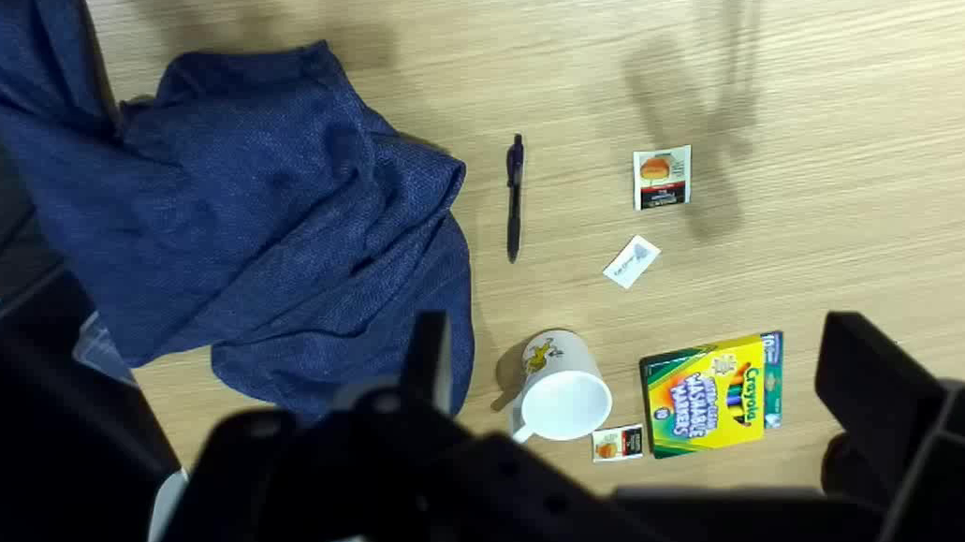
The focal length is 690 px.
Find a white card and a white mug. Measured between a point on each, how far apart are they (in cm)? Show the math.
White card: pixel (632, 262), depth ≈ 75.2 cm
White mug: pixel (566, 404), depth ≈ 74.4 cm
Difference in the image plane ≈ 17.0 cm
Depth difference = 75.2 − 74.4 = 0.8 cm
Total distance = √(difference in the image plane² + depth difference²) = √(17.0² + 0.8²) = 17.0 cm
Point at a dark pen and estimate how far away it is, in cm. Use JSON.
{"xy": [514, 197], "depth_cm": 68.8}
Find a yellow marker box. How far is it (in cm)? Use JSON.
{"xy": [712, 395], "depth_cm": 86.8}
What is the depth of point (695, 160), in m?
0.69
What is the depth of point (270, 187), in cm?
56.8
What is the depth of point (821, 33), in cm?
64.1
